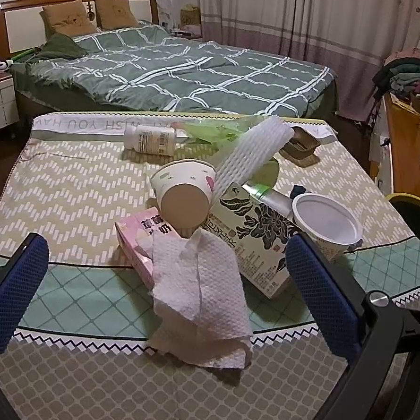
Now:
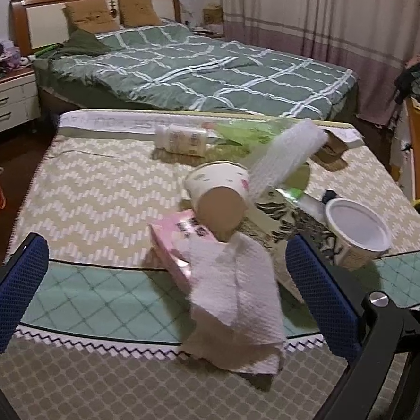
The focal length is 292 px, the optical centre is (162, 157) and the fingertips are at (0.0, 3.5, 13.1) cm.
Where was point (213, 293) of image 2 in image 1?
[175, 288]
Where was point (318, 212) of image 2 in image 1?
[286, 207]
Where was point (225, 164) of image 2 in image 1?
[190, 162]
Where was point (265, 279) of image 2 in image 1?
[229, 274]
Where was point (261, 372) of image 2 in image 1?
[228, 367]
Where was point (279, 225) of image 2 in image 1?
[244, 221]
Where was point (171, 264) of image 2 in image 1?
[136, 261]
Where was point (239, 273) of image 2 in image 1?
[201, 269]
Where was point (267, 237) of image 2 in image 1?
[231, 233]
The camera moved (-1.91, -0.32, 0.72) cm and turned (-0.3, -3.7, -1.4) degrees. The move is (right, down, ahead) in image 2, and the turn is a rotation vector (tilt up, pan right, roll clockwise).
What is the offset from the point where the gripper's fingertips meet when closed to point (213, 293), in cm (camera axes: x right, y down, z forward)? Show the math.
Match in image 1: (175, 288)
Lens distortion: too large to triangulate
Depth ~ 21.9 cm
Right of the camera ~ 4.2 cm
Down from the camera ~ 11.2 cm
Offset = (right, down, depth) - fingertips = (4.2, 11.2, 21.9) - (0.0, 3.5, 13.1) = (4.2, 7.7, 8.8) cm
If I closed now, would that point be between the fingertips? no
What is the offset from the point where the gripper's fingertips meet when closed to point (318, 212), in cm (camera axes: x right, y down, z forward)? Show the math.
Match in image 1: (286, 207)
Lens distortion: too large to triangulate
Depth ~ 30.4 cm
Right of the camera ~ 18.4 cm
Down from the camera ~ 6.5 cm
Offset = (right, down, depth) - fingertips = (18.4, 6.5, 30.4) - (0.0, 3.5, 13.1) = (18.4, 3.0, 17.3) cm
If I closed now, would that point be between the fingertips? no
